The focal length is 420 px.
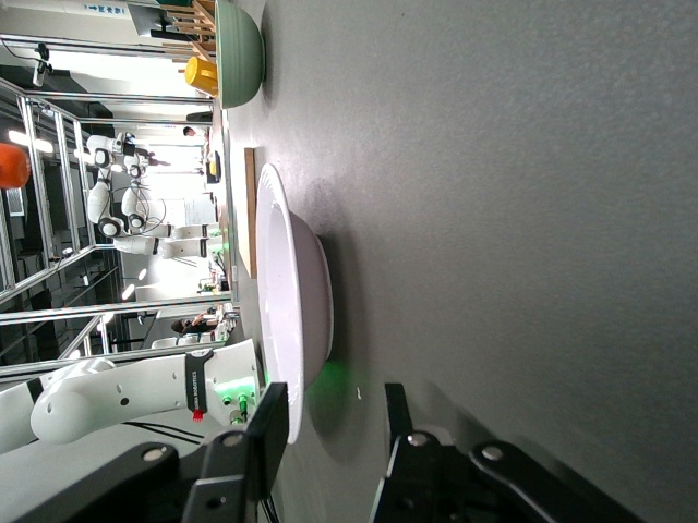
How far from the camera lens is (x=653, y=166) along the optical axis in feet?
0.26

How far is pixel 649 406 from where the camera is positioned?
3.30 inches

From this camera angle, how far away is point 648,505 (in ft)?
0.28

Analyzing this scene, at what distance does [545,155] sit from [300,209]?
0.958ft

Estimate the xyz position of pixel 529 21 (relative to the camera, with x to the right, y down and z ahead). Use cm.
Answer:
(4.5, -6.2, 10.7)

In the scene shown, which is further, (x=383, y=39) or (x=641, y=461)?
(x=383, y=39)

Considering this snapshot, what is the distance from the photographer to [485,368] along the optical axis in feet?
0.44

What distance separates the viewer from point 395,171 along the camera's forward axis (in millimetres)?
189

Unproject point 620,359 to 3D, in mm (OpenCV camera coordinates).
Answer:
(57, 20, 89)

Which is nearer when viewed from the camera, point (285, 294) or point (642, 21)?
point (642, 21)

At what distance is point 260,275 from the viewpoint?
427mm

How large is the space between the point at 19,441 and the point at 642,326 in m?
0.93

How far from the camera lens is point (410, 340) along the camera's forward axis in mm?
186

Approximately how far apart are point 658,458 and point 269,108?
1.720 ft

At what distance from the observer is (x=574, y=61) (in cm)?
9.5

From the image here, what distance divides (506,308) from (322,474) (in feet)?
0.99

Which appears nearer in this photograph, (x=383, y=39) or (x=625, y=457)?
(x=625, y=457)

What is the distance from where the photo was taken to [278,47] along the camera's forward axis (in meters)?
0.44

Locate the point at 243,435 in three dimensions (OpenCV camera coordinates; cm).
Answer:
(-3.1, 4.9, 12.0)

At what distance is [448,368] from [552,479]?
6.1 centimetres

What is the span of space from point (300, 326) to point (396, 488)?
154 millimetres

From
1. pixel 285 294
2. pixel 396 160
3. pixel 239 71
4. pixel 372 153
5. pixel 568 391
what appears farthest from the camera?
pixel 239 71

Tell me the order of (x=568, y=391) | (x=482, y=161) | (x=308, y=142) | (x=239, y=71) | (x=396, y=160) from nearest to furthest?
(x=568, y=391) → (x=482, y=161) → (x=396, y=160) → (x=308, y=142) → (x=239, y=71)
